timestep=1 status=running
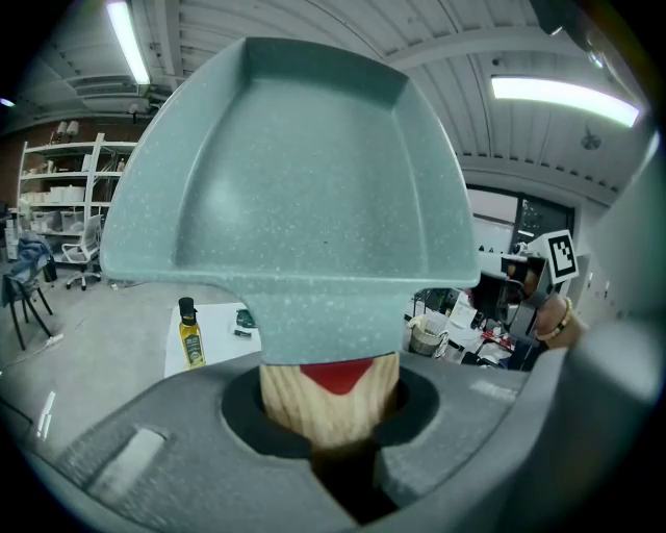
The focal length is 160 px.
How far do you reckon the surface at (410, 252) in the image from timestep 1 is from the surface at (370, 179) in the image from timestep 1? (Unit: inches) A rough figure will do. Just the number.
3
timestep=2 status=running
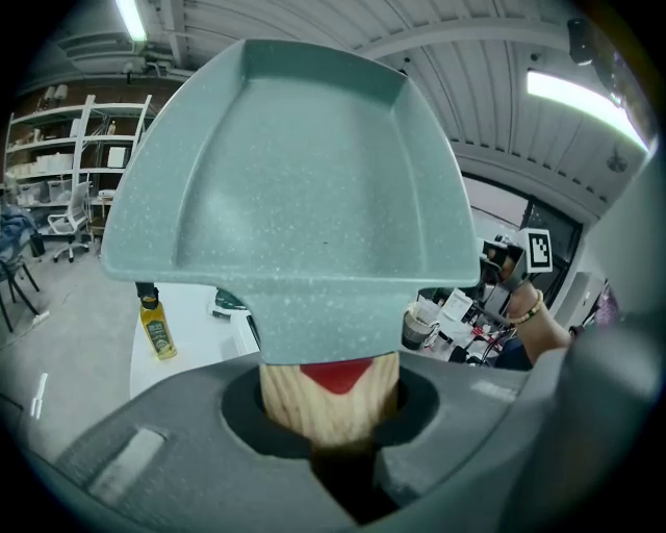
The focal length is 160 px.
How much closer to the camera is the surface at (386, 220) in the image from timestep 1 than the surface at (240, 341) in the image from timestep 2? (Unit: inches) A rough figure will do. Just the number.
8
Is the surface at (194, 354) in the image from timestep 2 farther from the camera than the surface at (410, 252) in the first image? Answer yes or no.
Yes.
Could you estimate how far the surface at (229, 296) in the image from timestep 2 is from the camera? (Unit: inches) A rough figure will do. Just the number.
17
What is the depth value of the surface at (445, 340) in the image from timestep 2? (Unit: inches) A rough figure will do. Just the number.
67
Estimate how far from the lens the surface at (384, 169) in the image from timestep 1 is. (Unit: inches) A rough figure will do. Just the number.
5
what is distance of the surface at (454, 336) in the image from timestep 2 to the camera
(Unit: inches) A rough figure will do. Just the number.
65
